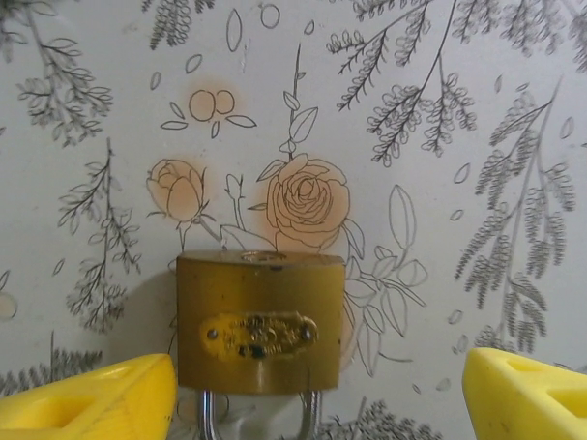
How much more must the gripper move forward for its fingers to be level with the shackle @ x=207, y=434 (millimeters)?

9 mm

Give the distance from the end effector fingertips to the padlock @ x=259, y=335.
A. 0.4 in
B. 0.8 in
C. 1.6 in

B

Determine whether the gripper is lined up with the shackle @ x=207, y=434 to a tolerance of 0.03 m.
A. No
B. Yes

A

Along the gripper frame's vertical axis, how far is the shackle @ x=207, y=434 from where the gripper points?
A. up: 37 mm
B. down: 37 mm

B

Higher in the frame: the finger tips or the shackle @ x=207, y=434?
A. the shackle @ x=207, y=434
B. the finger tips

B

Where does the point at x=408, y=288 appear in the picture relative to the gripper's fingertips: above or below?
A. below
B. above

B

